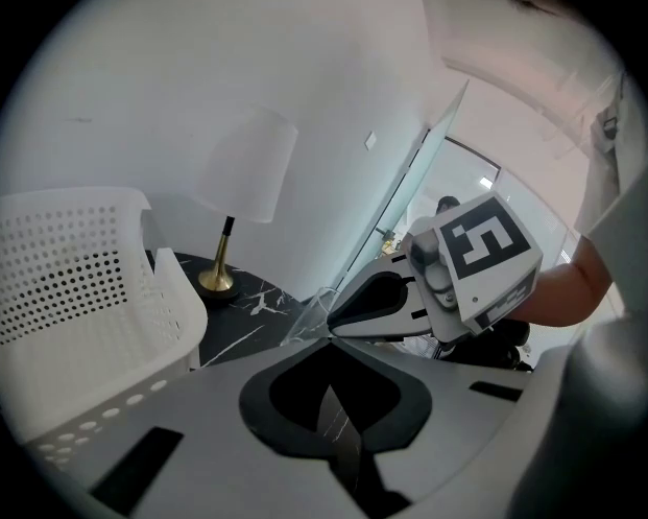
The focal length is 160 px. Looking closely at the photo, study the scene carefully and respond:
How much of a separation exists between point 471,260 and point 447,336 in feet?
0.193

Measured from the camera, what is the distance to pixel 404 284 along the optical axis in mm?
147

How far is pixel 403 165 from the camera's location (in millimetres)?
1305

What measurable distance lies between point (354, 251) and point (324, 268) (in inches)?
16.75

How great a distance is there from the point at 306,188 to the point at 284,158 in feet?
1.444

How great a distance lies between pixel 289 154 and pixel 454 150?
2043 mm

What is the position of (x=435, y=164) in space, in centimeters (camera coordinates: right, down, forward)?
(137.0, -117.7, 151.9)

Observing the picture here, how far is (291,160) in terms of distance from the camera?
1.652 feet

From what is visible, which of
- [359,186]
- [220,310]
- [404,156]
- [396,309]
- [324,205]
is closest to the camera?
[396,309]

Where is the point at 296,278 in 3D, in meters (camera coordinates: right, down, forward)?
(-0.178, 0.123, 1.016)

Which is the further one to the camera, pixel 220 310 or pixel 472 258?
pixel 220 310

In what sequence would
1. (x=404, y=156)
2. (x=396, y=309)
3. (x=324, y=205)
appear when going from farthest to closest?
(x=404, y=156), (x=324, y=205), (x=396, y=309)

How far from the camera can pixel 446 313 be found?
102 mm

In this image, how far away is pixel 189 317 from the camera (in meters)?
0.067

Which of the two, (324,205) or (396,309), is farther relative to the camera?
(324,205)

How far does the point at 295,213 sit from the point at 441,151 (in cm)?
192.0

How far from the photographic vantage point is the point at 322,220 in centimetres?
87.6

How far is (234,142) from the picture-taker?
7.22 inches

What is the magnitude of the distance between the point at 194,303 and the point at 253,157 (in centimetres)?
21.7

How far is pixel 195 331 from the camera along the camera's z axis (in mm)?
63

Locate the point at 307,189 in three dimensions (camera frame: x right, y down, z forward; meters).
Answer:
(-0.074, -0.307, 0.654)

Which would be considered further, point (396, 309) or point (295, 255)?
point (295, 255)

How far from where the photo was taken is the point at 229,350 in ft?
0.795
